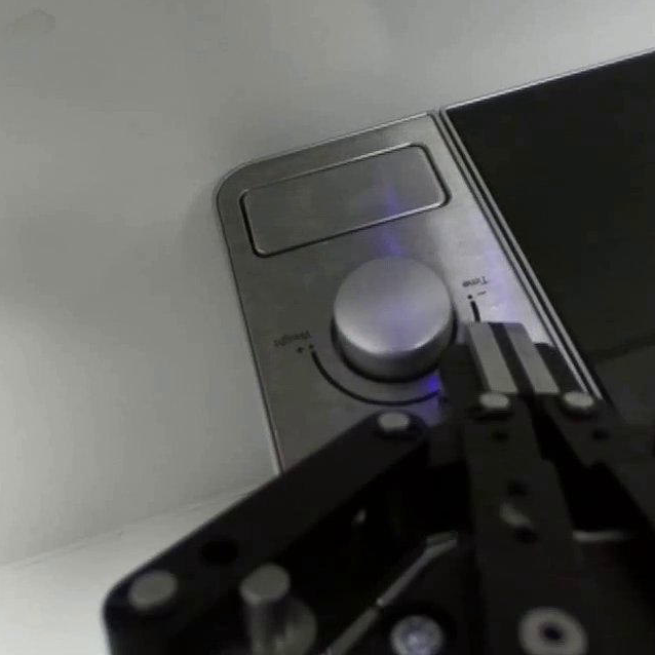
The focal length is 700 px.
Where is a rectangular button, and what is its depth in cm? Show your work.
Position in the image: (344, 201)
Opposite edges: (247, 226), (436, 172)
Apparent size = √((436 − 247)² + (226 − 172)²) = 197 px
True size ≈ 5.9 cm
Distance from the camera = focal length × true size ÷ apparent size = 700 × 5.9 ÷ 197 = 21.0 cm
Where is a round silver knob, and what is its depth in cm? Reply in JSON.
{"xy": [393, 316], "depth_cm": 17.4}
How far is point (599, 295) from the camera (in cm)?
18.6
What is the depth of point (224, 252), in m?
0.205
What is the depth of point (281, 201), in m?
0.213
